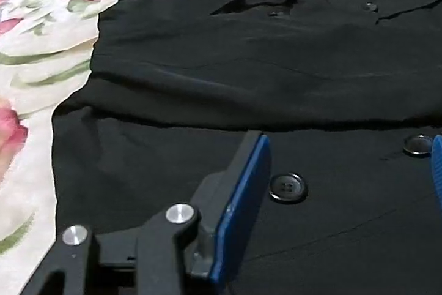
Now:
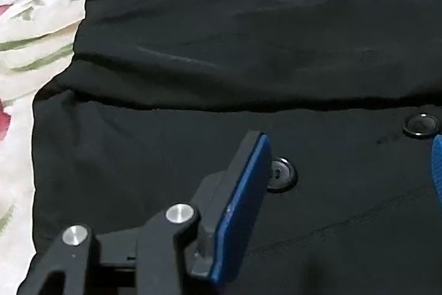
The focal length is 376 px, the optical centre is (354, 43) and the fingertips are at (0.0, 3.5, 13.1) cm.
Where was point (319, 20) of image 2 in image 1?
[326, 47]
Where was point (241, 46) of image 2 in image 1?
[254, 69]
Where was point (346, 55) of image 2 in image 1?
[353, 80]
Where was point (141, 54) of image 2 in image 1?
[157, 75]
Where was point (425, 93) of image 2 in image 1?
[425, 116]
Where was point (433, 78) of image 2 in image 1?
[433, 102]
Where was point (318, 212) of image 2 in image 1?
[325, 220]
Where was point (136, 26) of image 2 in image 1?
[150, 47]
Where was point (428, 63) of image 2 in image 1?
[428, 88]
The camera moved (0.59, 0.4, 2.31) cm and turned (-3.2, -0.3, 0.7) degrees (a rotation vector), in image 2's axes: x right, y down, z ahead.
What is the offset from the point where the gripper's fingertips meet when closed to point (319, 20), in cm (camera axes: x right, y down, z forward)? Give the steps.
Match in image 1: (326, 47)
Lens distortion: small
Corrected for the turn = (326, 47) rotated by (3.2, 0.3, -0.7) degrees = (328, 26)
Parallax in x = 328 - 319 = 9 px, too small to triangulate
Estimated depth ≈ 30.4 cm
Right of the camera = (x - centre x) · depth / focal length = (319 - 354) · 30.4 / 376 = -2.8 cm
Down from the camera = (y - centre y) · depth / focal length = (20 - 43) · 30.4 / 376 = -1.9 cm
From the fingertips = (right, down, depth) - fingertips = (-2.8, -1.9, 30.4) - (0.0, 3.5, 13.1) = (-2.8, -5.4, 17.3) cm
Is that point where the fingertips would close? no
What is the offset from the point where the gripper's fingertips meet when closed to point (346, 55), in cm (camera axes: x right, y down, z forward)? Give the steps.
Match in image 1: (353, 80)
Lens distortion: small
Corrected for the turn = (353, 80) rotated by (3.2, 0.3, -0.7) degrees = (355, 59)
Parallax in x = 355 - 346 = 9 px, too small to triangulate
Estimated depth ≈ 27.3 cm
Right of the camera = (x - centre x) · depth / focal length = (346 - 354) · 27.3 / 376 = -0.6 cm
Down from the camera = (y - centre y) · depth / focal length = (55 - 43) · 27.3 / 376 = 0.9 cm
From the fingertips = (right, down, depth) - fingertips = (-0.6, 0.9, 27.3) - (0.0, 3.5, 13.1) = (-0.6, -2.6, 14.2) cm
Is that point where the fingertips would close? no
